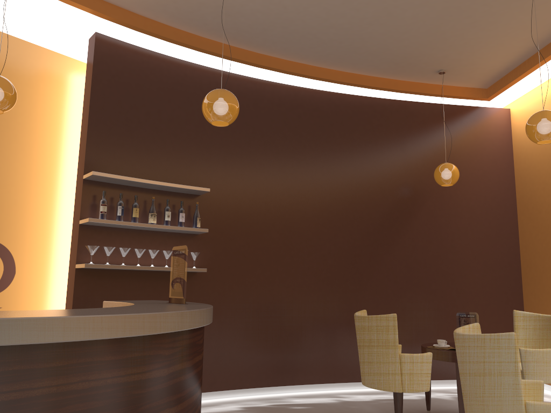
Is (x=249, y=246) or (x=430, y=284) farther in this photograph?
(x=430, y=284)

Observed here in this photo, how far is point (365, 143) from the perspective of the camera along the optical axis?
250 inches

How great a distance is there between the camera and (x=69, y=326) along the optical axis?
74.9 inches

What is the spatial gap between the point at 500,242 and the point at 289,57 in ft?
12.3

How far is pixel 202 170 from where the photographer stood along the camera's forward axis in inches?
215

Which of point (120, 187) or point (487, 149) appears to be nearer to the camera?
point (120, 187)

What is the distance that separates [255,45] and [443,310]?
4.08 metres

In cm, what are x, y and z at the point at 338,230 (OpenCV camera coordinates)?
(79, 31, 605)

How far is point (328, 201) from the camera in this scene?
6.07m

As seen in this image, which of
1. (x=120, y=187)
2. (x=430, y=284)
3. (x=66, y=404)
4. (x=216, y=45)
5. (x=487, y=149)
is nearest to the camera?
(x=66, y=404)

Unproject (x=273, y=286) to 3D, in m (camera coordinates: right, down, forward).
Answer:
(-0.02, 0.95, 5.65)

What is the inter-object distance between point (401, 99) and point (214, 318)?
13.0 ft

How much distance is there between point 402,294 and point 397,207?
1126 mm

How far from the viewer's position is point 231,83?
19.0 ft

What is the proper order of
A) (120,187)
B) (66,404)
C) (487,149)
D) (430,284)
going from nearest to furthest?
(66,404), (120,187), (430,284), (487,149)

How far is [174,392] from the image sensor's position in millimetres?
2437

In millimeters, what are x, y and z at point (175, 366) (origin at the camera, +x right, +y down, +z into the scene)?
(-516, 824, 2456)

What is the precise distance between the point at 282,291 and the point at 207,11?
322 centimetres

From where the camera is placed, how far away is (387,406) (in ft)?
16.5

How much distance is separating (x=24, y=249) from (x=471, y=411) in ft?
14.3

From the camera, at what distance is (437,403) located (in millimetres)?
5219

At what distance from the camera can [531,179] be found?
631 cm
